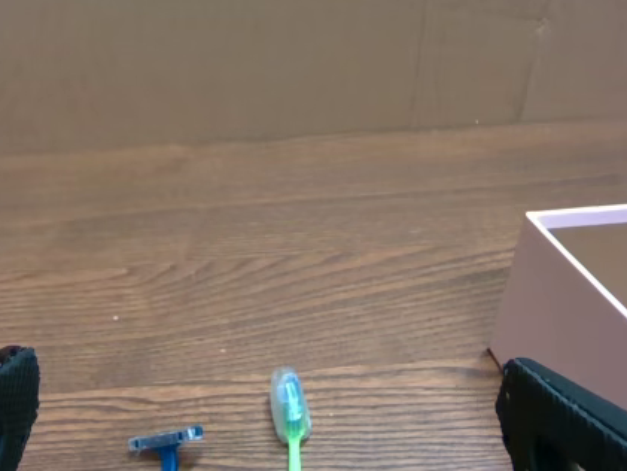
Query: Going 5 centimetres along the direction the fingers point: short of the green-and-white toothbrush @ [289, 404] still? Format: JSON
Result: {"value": true}
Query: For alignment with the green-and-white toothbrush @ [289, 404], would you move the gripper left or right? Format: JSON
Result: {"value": "right"}
